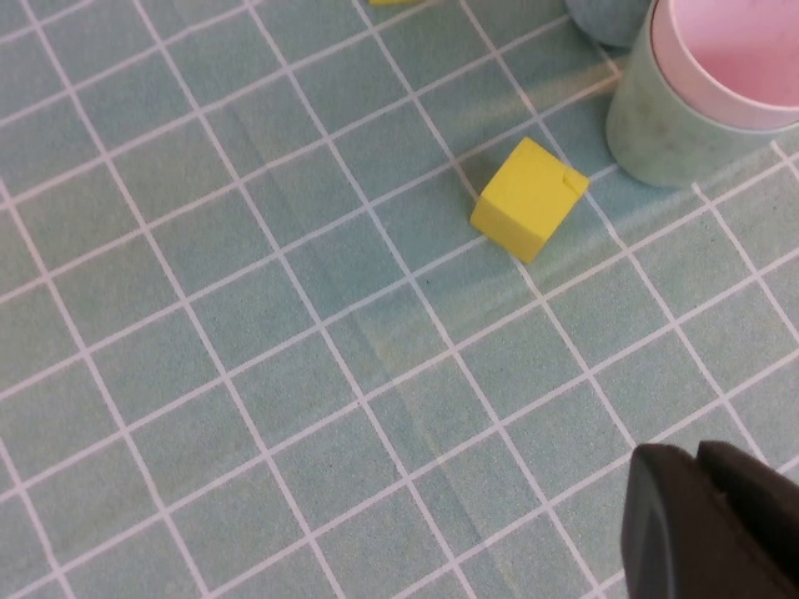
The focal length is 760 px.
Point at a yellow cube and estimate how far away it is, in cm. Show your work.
Pixel: (529, 197)
Edge pixels: (495, 242), (557, 159)
Span in pixels = sqrt((557 - 495)^2 + (242 - 159)^2) = 104 px
True span ≈ 4.6 cm
Depth = focal length * true span / span in pixels = 760 * 4.6 / 104 = 33.6 cm
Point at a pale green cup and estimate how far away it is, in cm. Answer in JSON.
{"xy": [681, 132], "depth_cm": 30.3}
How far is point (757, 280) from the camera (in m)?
0.36
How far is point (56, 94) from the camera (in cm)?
36.4
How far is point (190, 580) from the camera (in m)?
0.32
